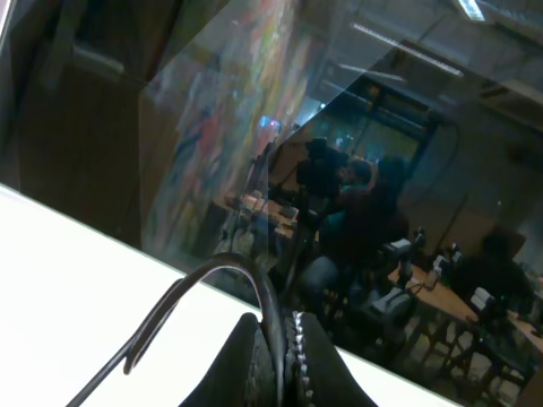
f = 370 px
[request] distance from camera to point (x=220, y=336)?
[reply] ~0.568 m
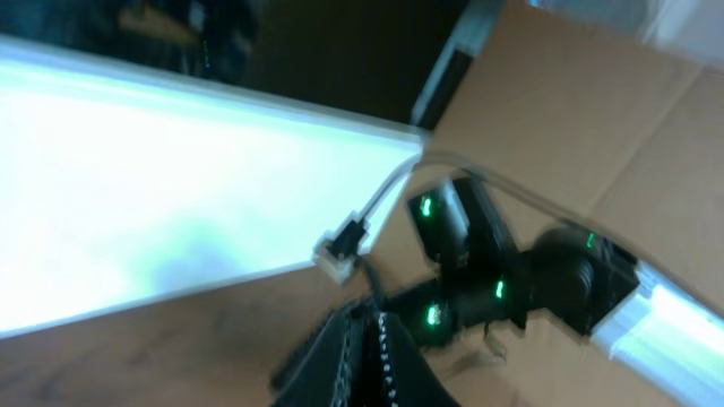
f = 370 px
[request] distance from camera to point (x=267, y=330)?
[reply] ~0.692 m
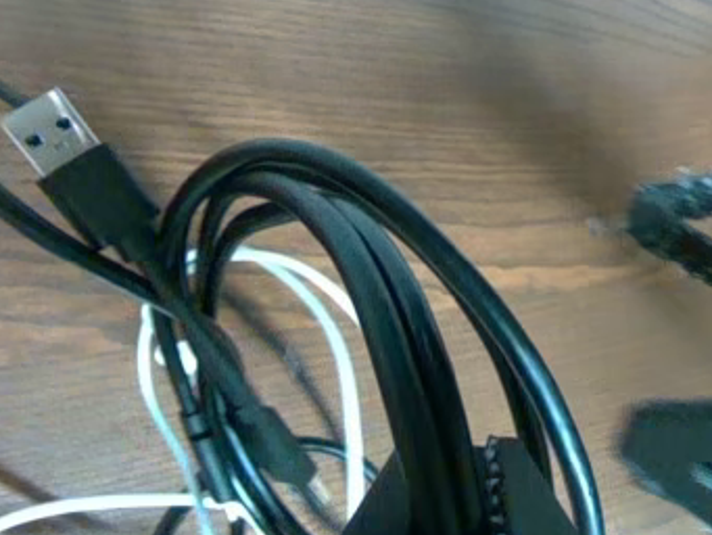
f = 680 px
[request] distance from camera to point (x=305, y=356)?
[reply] ~0.355 m
